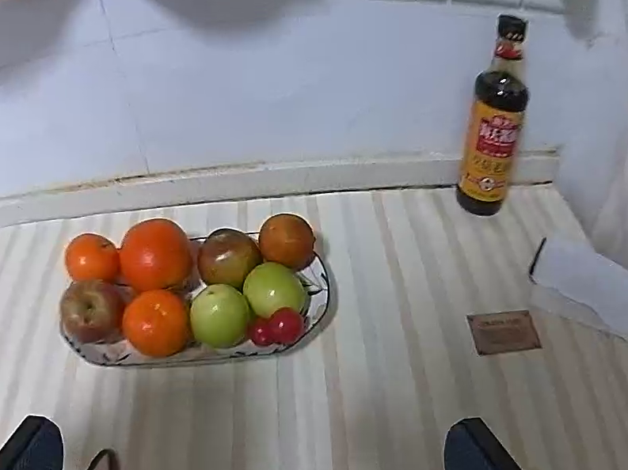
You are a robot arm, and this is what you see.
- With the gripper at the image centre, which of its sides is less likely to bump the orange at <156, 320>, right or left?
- Right
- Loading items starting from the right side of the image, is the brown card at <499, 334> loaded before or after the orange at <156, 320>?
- Before
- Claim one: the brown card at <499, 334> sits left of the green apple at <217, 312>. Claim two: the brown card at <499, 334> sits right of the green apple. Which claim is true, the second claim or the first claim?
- The second claim
